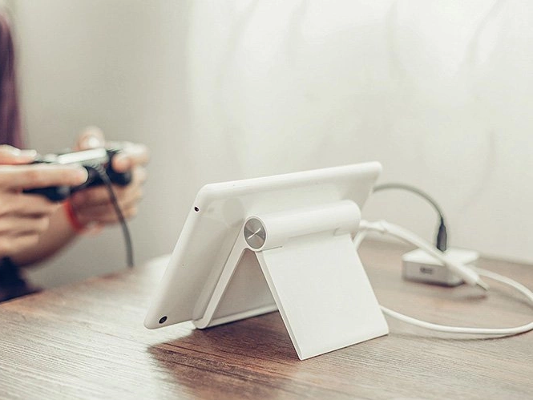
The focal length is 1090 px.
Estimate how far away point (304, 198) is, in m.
0.877
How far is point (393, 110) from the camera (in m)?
1.126
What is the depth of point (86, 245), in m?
1.455
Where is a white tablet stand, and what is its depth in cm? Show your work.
Location: (300, 279)
Opposite edges: (227, 261), (376, 300)
Size in the image = sqrt((376 - 227)**2 + (300 - 261)**2) = 154 px
Actual size ~ 12.2 cm
Depth = focal length * actual size / size in the image = 1090 * 12.2 / 154 = 86.4 cm
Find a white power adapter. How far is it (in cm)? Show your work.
Location: (435, 267)
Opposite edges: (402, 270), (475, 261)
Size in the image = sqrt((475 - 402)**2 + (270 - 261)**2) = 74 px
Actual size ~ 6.8 cm
Depth = focal length * actual size / size in the image = 1090 * 6.8 / 74 = 100.2 cm
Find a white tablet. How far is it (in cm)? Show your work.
Location: (226, 228)
Opposite edges: (144, 321), (375, 162)
Size in the image = sqrt((375 - 144)**2 + (321 - 162)**2) = 280 px
Actual size ~ 21.9 cm
Depth = focal length * actual size / size in the image = 1090 * 21.9 / 280 = 85.3 cm
